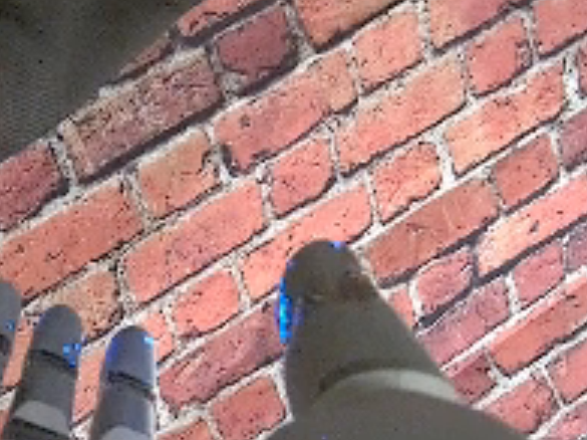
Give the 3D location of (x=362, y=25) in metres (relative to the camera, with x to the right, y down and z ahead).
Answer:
(0.061, -0.192, 0.863)

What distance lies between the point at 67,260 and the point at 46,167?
0.090 m

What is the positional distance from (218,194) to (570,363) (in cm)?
56.9

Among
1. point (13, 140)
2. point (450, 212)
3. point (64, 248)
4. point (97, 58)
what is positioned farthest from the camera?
point (450, 212)

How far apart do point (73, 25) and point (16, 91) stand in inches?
2.55

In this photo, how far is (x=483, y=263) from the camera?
38.54 inches

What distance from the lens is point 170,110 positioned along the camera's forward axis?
28.88 inches

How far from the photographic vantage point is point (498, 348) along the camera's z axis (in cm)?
99.2

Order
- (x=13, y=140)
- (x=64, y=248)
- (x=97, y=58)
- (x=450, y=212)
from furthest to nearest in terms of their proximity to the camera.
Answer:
(x=450, y=212)
(x=64, y=248)
(x=97, y=58)
(x=13, y=140)

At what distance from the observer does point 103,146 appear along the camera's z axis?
696 mm

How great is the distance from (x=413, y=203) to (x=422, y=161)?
0.046 meters

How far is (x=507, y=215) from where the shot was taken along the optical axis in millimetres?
994

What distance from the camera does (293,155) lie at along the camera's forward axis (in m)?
0.816

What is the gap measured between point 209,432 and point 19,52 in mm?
593

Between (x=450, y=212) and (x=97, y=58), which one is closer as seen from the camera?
(x=97, y=58)

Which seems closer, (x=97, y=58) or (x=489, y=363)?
(x=97, y=58)

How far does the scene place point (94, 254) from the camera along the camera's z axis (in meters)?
0.689

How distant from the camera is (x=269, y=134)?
79.6 centimetres

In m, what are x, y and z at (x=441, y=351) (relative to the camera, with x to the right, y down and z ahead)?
(0.178, 0.161, 0.944)

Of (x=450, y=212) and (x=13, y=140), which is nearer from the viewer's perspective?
(x=13, y=140)

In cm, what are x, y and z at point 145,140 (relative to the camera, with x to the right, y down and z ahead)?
(-15.6, -7.9, 71.9)

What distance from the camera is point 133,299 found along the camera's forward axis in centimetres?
71.3

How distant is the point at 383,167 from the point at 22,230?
1.439 ft
